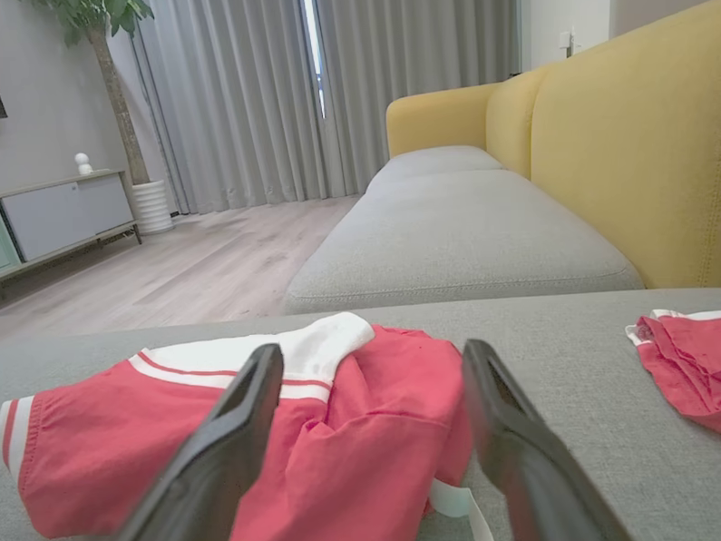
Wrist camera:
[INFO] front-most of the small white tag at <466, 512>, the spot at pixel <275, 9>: small white tag at <466, 512>
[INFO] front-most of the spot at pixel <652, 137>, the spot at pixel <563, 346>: spot at pixel <563, 346>
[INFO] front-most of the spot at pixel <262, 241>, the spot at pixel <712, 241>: spot at pixel <712, 241>
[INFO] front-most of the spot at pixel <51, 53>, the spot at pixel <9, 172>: spot at pixel <9, 172>
